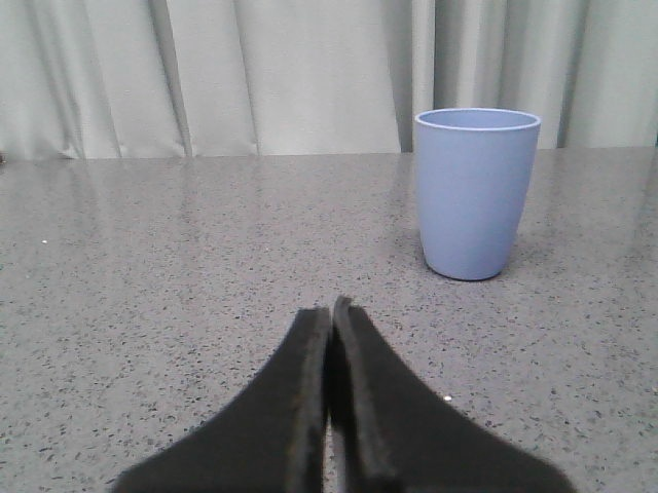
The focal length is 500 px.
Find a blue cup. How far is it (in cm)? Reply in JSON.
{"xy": [476, 192], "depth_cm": 30.6}
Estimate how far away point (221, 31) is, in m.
0.608
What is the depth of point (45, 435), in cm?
21.7
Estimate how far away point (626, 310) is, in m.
0.302
